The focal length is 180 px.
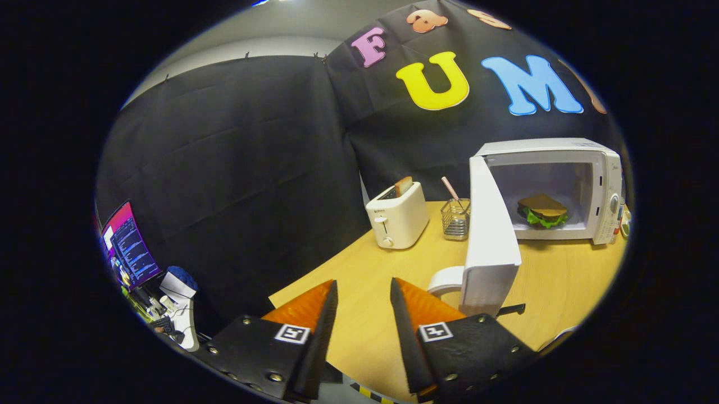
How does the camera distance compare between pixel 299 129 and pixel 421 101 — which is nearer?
pixel 421 101

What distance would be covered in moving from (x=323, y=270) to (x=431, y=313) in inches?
19.60

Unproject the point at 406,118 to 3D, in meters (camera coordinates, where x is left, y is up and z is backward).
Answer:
(-0.186, 0.462, -0.707)

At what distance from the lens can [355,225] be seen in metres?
1.00

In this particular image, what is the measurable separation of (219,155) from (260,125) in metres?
0.24

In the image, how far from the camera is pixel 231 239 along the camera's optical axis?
0.63m

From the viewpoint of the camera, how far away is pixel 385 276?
0.42 metres

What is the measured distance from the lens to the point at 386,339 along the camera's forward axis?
9.42 inches

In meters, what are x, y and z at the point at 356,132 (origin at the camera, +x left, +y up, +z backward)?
(0.043, 0.478, -0.922)

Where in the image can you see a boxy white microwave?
(601, 168)

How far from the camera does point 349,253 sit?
580 mm

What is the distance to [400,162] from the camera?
2.751 ft

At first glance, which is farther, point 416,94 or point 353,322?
point 416,94

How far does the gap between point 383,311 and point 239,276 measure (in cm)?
70.3

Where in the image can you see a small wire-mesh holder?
(454, 218)

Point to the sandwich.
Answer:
[543, 210]

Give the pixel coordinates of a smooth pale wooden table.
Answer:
[540,280]

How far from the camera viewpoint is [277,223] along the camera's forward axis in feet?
2.49

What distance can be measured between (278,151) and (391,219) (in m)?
0.62

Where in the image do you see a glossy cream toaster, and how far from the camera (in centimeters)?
[397, 216], 46.5 centimeters

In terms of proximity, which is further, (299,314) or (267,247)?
(267,247)

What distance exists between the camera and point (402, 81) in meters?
0.62
